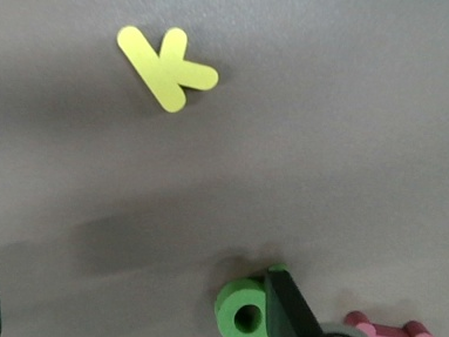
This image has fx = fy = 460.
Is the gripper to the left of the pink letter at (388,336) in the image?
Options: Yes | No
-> Yes
